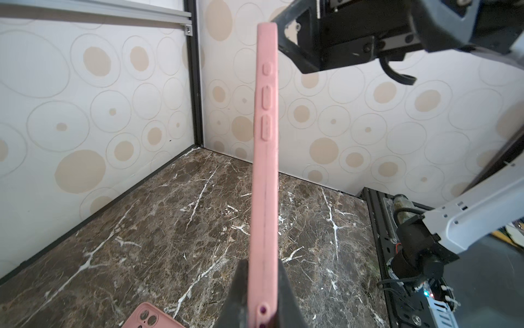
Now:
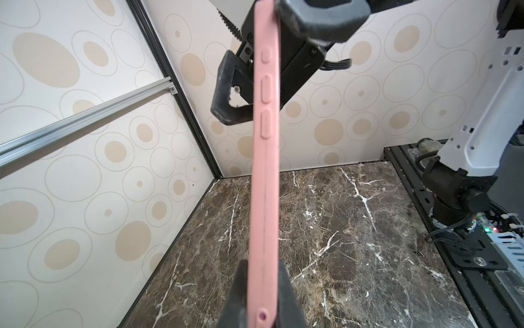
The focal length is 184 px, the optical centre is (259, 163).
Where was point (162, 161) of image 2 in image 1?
[147, 99]
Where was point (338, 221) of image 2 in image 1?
[306, 237]
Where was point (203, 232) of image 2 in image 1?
[166, 194]
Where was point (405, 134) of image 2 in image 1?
[387, 183]
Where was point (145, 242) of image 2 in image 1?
[95, 178]
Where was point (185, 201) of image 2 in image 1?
[156, 153]
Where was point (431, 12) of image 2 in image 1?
[457, 88]
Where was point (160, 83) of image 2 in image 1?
[177, 14]
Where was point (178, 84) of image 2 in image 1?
[196, 27]
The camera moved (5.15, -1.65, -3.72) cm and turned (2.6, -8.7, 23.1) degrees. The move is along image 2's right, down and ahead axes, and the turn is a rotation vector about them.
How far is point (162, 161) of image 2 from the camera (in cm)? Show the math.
Match in image 1: (147, 99)
Lens distortion: small
With the camera's turn undone = (147, 99) rotated by (-2.6, 8.7, -23.1) degrees = (170, 152)
Disparity in y = 152 - 161 = -9 px, too small to triangulate
Depth by eye ~ 66.6 cm
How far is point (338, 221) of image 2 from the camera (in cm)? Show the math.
Match in image 1: (306, 237)
Lens distortion: small, but non-square pixels can throw off triangulation
Depth by eye ~ 49.3 cm
